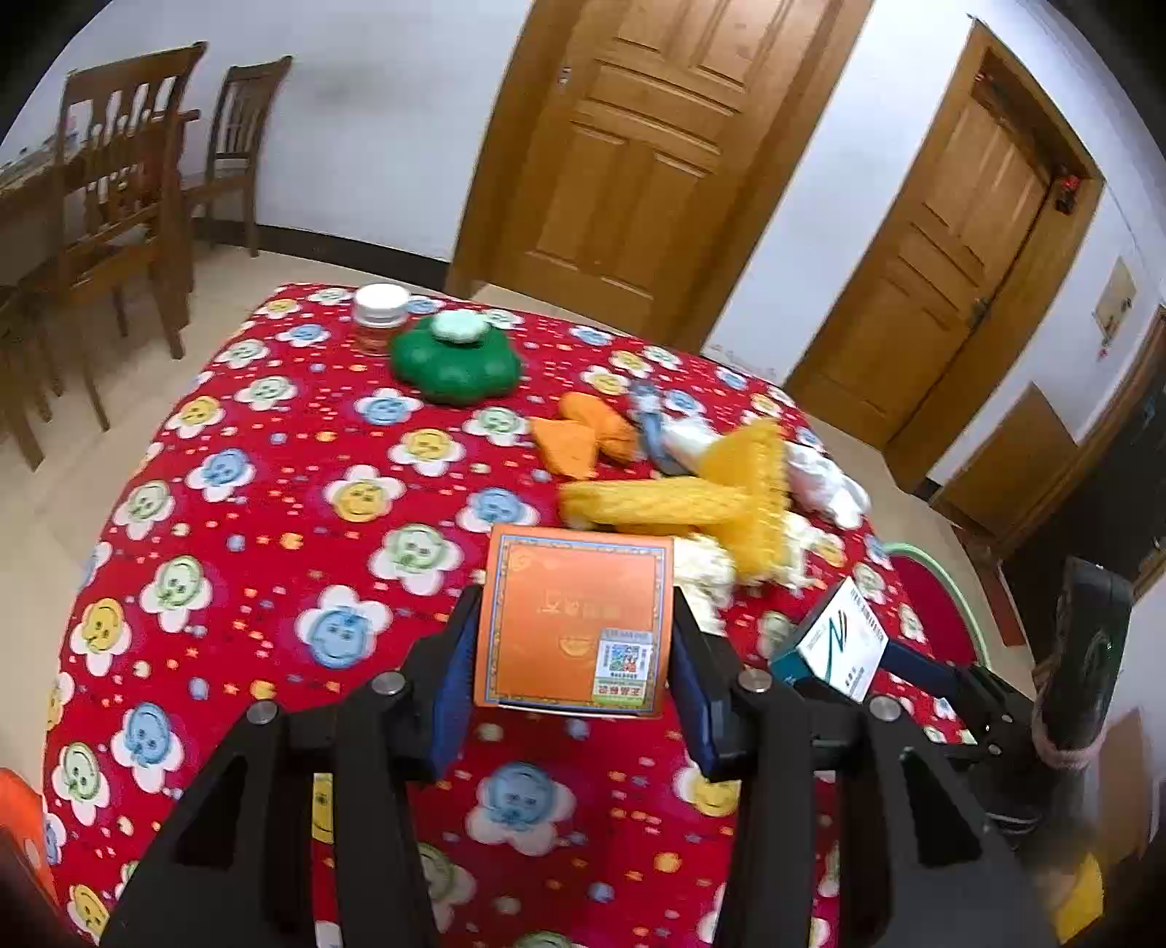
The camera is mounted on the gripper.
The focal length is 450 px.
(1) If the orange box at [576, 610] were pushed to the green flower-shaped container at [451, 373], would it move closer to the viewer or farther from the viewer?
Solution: farther
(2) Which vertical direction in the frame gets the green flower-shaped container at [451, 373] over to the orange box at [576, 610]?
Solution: down
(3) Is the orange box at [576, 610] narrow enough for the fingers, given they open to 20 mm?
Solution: no
